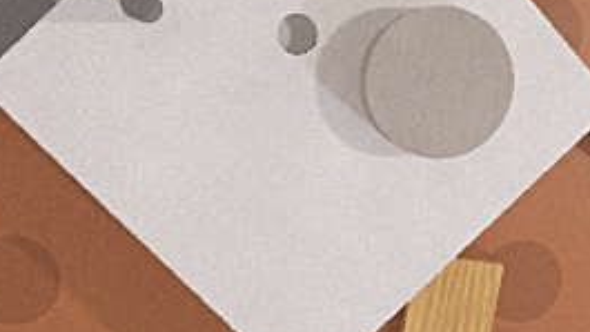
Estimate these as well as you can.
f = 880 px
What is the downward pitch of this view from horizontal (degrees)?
82
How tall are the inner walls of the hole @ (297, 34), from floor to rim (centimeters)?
0.7
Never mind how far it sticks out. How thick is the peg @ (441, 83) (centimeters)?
3.9
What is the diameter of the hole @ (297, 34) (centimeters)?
1.1
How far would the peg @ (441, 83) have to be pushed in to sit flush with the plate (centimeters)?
1.3
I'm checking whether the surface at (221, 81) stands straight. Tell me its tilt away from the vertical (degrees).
90
